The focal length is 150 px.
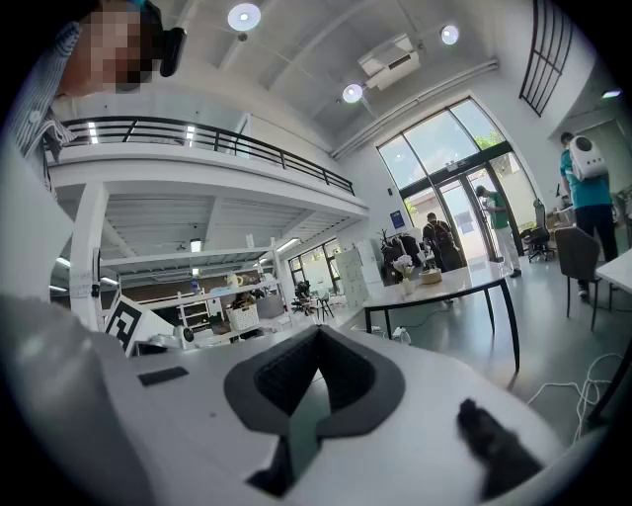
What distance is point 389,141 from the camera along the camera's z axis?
12.740ft

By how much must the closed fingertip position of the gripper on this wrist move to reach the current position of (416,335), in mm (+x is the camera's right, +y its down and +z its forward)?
(1235, 1000, 1451)

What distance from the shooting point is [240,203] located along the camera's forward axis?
8.054ft

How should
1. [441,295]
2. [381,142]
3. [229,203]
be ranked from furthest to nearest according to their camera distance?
[381,142]
[229,203]
[441,295]

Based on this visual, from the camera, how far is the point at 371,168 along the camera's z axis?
4.166 metres

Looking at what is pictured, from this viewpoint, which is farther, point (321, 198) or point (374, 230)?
point (374, 230)

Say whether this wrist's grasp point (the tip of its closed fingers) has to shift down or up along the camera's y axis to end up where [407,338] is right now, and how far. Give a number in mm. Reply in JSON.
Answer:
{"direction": "down", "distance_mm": 781}

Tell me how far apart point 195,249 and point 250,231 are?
143.9 cm

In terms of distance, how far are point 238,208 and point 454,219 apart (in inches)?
197.72

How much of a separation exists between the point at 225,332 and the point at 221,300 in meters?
5.461

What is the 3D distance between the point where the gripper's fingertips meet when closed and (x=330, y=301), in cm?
555.5

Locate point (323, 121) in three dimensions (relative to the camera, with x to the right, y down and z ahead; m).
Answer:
(0.127, -4.413, 4.039)

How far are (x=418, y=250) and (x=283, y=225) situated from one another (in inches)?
140.32

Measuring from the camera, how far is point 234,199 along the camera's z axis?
2306 mm

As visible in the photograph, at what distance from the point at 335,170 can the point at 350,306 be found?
14.500 ft

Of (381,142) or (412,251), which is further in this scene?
(381,142)

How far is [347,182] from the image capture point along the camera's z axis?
14.737ft

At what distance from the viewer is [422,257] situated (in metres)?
3.176

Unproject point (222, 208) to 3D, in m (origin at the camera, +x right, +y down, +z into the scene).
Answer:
(-1.771, -0.817, 2.386)

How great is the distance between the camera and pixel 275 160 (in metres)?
2.592

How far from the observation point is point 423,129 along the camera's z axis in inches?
123.16

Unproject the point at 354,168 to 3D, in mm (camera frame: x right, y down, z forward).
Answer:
(1154, -2828, 4553)

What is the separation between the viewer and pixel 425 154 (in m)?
3.248

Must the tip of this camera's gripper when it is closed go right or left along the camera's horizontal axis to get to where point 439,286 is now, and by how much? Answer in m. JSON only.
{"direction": "right", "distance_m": 0.928}

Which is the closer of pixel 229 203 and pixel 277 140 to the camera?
pixel 229 203

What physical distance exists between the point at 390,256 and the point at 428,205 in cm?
192.1

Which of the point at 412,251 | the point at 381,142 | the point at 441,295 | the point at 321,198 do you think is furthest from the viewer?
the point at 381,142
